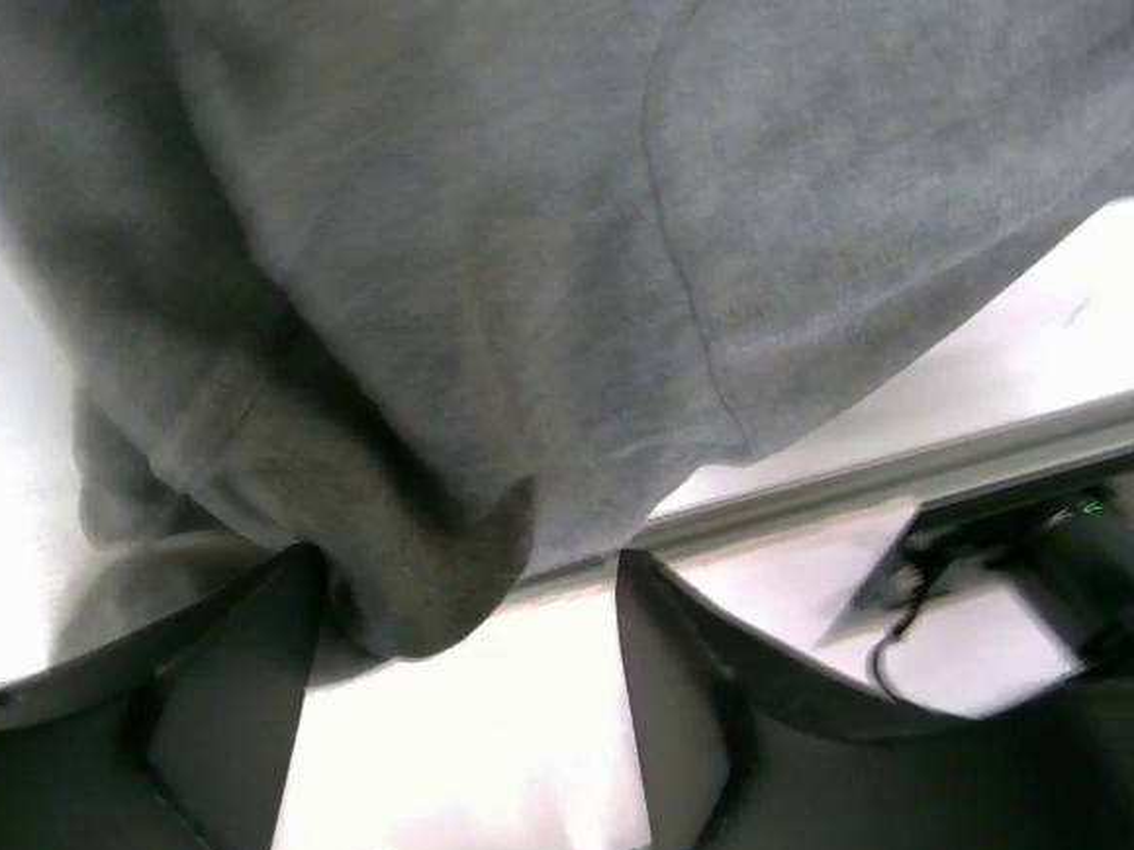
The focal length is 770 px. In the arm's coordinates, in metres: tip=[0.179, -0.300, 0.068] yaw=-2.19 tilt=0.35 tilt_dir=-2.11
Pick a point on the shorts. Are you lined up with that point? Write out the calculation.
Shorts: at (527, 275)
Spot straight below the gripper: (456, 542)
Gap right in the picture ≈ 0.028 m
Gap up in the picture ≈ 0.033 m
Picture right, in the arm's axes = (cos(yaw), sin(yaw)) = (cos(-2.19), sin(-2.19)) = (-0.580, -0.814)
Picture up, in the arm's axes = (-sin(yaw), cos(yaw)) = (0.814, -0.580)
Move = gap right * picture right + gap up * picture up = 0.028 * (-0.580, -0.814) + 0.033 * (0.814, -0.580) = (0.011, -0.042) m
Goal = tip + move = (0.179, -0.300) + (0.011, -0.042) = (0.190, -0.342) m
Length of the move = sqrt(0.011^2 + (-0.042)^2) = 0.043 m
Lined up (within 0.02 m)? 0.043 >= 0.02, so no
